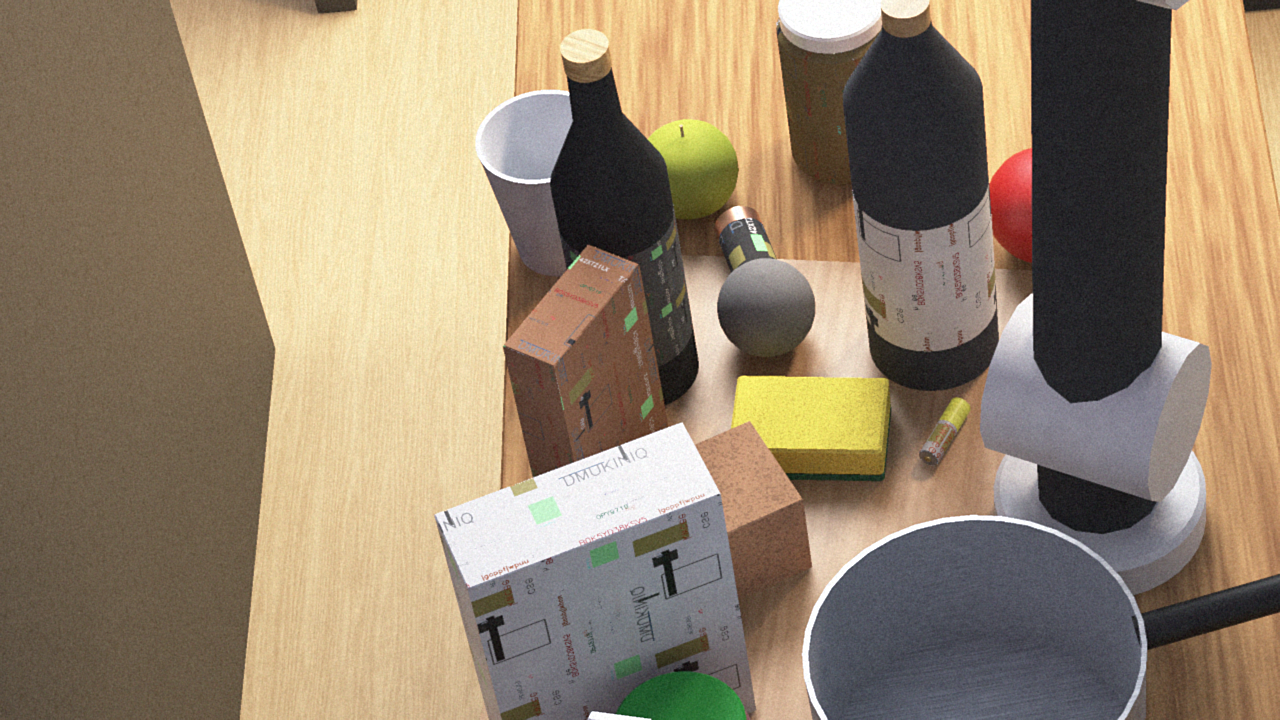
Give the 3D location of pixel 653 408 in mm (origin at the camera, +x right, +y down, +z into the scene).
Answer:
(9, 32, 2188)

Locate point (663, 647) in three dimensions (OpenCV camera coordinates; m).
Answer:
(0.014, 0.172, 2.004)

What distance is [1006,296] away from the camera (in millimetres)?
2288

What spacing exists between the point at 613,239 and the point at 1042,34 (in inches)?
15.54

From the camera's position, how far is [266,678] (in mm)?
2937

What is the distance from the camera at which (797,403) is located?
2206 millimetres

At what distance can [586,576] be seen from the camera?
6.340 feet

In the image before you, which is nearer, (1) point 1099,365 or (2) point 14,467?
(1) point 1099,365

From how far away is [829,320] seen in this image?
229.3 cm

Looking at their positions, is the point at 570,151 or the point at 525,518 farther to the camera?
the point at 570,151

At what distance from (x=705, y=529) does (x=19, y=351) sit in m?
0.605

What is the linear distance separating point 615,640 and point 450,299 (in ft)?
4.145

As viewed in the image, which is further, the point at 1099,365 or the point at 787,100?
the point at 787,100

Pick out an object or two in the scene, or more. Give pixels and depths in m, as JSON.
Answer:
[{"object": "sponge", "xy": [819, 424], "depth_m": 2.191}, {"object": "jar", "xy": [821, 77], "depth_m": 2.296}]

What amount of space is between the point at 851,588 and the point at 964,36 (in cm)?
59.5

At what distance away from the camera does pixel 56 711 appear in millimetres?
2332

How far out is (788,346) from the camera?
2249 mm

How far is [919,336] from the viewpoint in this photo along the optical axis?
2.200 m
